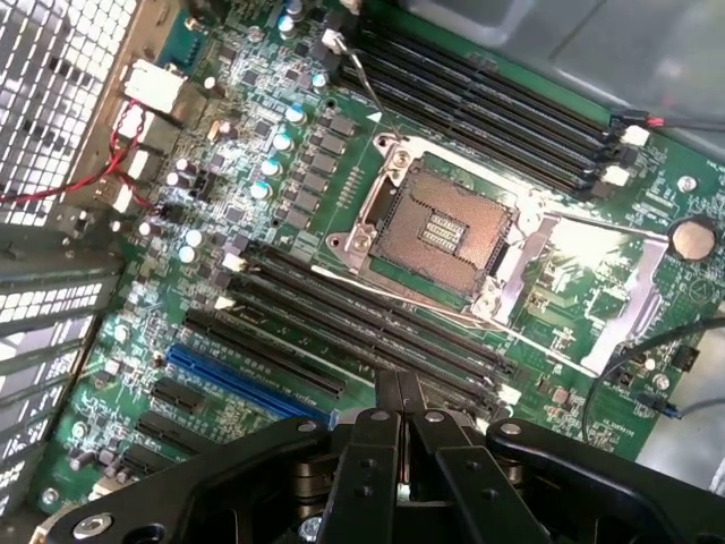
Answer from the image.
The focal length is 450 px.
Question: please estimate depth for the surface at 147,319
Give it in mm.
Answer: around 236 mm

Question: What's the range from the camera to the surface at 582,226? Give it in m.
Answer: around 0.223 m

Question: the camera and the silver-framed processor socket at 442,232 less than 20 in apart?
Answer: yes

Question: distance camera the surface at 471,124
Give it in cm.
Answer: around 22.1 cm

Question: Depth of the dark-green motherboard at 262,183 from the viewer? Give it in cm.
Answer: around 22.0 cm

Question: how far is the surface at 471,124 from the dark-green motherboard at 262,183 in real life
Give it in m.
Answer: around 0.108 m

